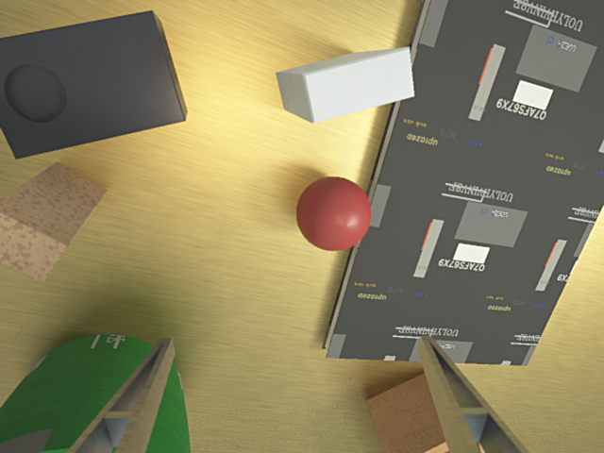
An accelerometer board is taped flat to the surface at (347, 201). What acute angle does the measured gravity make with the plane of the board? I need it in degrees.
53 degrees
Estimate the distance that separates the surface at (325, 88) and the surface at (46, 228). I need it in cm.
11.1 centimetres
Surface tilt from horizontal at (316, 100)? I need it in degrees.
0 degrees
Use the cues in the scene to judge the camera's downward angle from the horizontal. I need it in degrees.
65 degrees
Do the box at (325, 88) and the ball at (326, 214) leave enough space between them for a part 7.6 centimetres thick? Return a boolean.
false
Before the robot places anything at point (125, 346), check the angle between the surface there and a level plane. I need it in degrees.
82 degrees
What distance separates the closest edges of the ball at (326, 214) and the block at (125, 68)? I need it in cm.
6.8 centimetres
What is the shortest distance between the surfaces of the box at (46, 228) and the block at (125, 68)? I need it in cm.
0.9 centimetres
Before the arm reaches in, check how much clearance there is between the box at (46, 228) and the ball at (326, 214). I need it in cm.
9.4 centimetres
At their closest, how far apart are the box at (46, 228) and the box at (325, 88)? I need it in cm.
9.8 centimetres
